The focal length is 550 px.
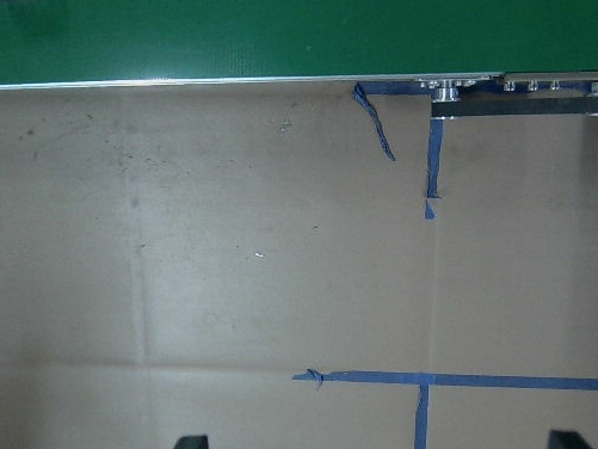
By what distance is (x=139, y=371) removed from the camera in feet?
1.620

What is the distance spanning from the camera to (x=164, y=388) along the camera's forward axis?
0.494 m

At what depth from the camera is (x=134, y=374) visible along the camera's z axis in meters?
0.495

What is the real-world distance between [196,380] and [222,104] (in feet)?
0.779

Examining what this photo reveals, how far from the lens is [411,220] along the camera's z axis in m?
0.437

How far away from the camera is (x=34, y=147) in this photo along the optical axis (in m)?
0.469

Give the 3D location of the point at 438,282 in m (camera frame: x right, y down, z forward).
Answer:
(0.114, 0.047, 0.443)

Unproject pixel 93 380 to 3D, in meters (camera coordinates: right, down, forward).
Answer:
(-0.183, 0.139, 0.502)

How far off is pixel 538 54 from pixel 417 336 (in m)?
0.236

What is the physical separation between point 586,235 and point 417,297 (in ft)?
0.465

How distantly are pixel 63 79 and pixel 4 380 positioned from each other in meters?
0.293

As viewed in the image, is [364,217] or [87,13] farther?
[364,217]

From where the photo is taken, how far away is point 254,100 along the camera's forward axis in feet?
1.436

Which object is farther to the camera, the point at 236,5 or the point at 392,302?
the point at 392,302

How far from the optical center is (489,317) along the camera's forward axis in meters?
0.442

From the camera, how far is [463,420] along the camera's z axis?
460 millimetres

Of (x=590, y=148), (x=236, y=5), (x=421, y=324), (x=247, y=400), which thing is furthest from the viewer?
(x=247, y=400)

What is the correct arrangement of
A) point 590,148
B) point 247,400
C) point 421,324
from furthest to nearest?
point 247,400 > point 421,324 > point 590,148

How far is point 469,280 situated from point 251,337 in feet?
0.623

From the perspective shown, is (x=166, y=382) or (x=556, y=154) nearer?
(x=556, y=154)

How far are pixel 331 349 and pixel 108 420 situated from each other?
0.710 feet

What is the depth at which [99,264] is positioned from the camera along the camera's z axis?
18.91 inches

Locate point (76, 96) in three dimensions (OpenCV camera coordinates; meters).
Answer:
(-0.176, -0.102, 0.457)
